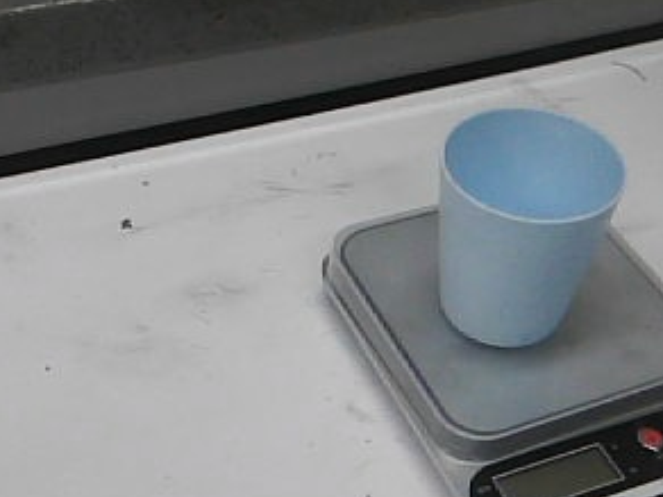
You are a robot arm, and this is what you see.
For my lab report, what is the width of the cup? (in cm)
6.7 cm
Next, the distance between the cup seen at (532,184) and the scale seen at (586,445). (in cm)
11.6 cm
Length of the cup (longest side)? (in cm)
9.9 cm
